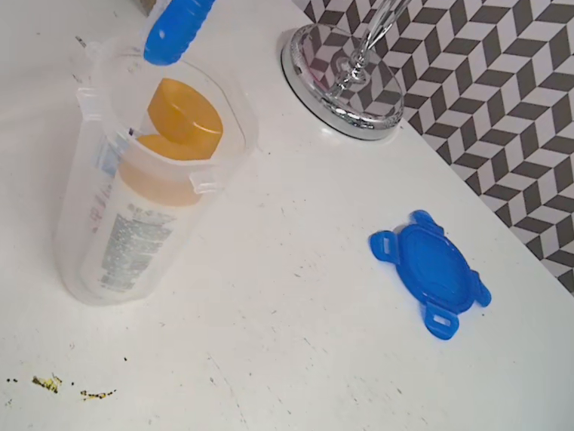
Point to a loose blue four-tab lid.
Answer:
[428, 270]

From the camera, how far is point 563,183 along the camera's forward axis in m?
0.661

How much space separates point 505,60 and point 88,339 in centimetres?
55.8

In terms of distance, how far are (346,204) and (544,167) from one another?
0.296m

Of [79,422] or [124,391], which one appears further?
[124,391]

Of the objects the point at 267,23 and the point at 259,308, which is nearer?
the point at 259,308

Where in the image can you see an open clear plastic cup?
(118,250)

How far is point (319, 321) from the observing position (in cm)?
39.4

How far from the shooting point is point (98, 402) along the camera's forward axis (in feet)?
0.881

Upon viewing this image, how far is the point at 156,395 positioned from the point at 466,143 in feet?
1.758

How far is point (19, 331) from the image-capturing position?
0.262 m

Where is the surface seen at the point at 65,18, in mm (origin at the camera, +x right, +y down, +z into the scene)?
(-195, -164, 425)

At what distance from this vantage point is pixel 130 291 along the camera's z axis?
29.7cm

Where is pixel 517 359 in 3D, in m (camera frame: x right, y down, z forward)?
(0.193, 0.119, 0.496)

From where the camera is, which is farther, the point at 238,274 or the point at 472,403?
the point at 472,403

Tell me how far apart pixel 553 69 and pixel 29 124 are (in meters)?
0.550

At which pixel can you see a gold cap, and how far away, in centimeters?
(183, 127), 24.0 centimeters

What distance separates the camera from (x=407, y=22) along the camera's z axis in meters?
0.686

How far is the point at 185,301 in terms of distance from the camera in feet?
1.106

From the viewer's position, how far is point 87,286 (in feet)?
0.926
